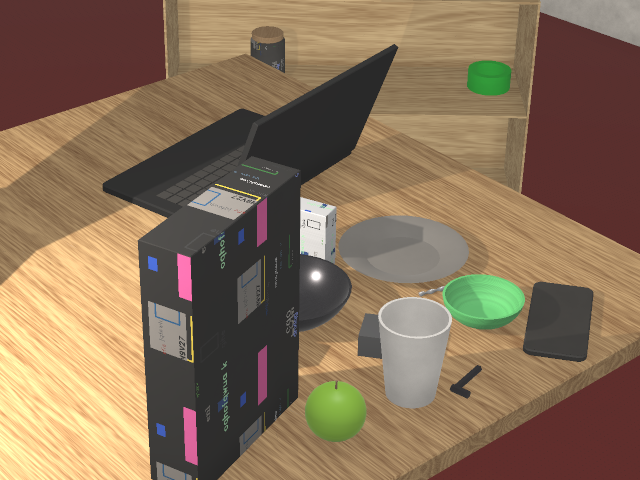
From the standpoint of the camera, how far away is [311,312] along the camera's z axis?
5.584 feet

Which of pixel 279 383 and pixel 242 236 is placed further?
pixel 279 383

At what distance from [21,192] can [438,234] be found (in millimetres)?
573

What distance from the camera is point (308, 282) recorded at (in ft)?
5.697

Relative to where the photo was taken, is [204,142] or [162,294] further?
[204,142]

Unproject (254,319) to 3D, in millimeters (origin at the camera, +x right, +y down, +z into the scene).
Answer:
(-65, 79, 1419)

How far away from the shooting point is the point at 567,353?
1632 mm

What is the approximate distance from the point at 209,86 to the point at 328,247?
57.2 cm

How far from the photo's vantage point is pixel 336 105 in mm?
1889

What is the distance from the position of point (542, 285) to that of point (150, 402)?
1.899 ft

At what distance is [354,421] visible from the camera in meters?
1.472

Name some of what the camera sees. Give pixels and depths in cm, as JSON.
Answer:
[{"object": "bowl", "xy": [483, 301], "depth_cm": 172.6}, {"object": "box", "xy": [221, 320], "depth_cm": 135.9}]

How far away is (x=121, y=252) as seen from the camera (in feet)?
5.968

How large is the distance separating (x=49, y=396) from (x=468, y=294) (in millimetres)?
515

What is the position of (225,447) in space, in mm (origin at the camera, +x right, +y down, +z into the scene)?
(-95, 209, 1441)

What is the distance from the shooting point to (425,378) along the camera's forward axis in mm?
1529

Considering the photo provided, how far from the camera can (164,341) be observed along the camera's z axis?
1341mm
